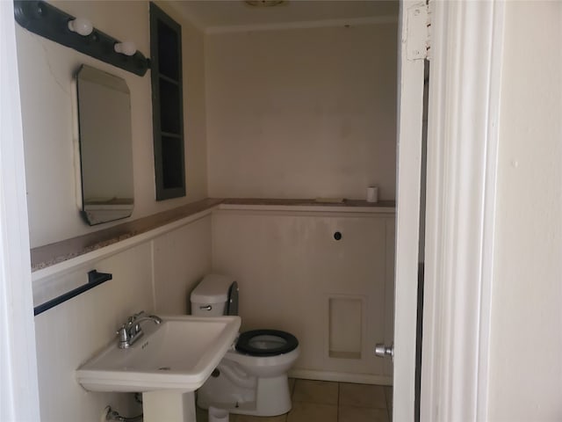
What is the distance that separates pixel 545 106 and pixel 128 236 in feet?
4.70

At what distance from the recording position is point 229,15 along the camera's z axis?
9.03 feet

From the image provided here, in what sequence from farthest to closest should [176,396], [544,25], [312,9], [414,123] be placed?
[312,9], [176,396], [414,123], [544,25]

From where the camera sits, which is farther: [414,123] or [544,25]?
[414,123]

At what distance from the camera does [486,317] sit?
2.26 feet

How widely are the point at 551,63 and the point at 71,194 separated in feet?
4.83

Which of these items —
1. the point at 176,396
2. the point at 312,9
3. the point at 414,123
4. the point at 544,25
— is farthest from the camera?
the point at 312,9

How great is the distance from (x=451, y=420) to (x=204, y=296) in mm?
1760

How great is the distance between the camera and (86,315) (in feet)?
4.81

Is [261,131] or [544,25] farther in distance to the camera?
[261,131]

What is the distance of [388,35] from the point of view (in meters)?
2.82

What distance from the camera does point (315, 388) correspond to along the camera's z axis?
2771mm

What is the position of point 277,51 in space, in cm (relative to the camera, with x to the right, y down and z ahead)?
(-2, -110, 295)

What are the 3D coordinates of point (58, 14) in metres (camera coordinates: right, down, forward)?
(-0.74, -0.66, 1.43)

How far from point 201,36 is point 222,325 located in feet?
6.80

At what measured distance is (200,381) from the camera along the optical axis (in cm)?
136

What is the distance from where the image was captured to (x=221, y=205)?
2.86m

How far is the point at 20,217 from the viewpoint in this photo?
79 centimetres

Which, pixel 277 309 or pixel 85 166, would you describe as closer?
pixel 85 166

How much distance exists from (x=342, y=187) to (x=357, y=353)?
3.68 feet

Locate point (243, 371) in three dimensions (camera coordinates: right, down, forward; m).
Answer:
(-0.21, 0.92, 2.47)

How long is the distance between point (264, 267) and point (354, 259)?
0.60 m

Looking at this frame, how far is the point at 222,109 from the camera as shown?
3057 millimetres
